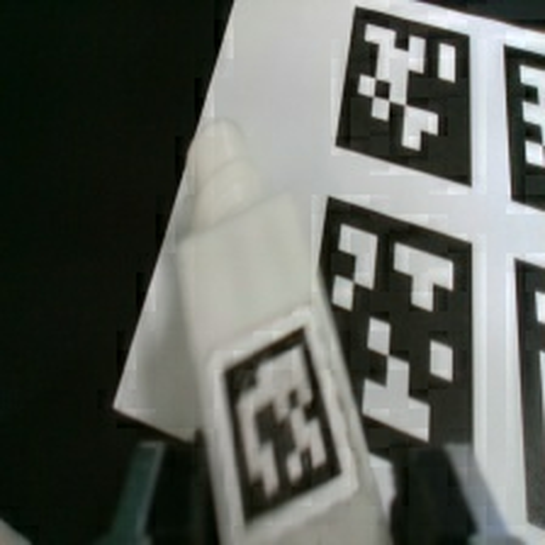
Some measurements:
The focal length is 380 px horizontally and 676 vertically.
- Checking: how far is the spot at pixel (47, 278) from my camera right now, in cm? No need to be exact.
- 13 cm
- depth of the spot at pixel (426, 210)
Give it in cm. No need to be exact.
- 13 cm
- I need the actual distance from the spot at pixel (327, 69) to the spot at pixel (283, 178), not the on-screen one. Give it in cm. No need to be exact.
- 4 cm
